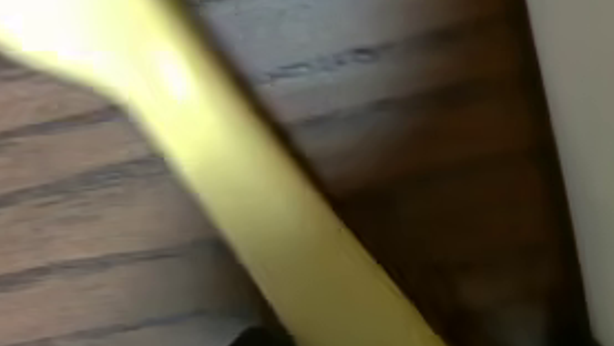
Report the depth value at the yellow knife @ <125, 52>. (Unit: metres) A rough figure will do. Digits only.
0.09
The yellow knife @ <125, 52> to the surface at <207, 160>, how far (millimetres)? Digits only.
16
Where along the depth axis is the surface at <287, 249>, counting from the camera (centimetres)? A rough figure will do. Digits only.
9
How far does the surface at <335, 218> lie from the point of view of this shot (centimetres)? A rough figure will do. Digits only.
9
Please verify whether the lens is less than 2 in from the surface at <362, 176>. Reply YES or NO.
NO
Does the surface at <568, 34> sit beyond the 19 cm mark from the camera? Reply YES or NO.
NO
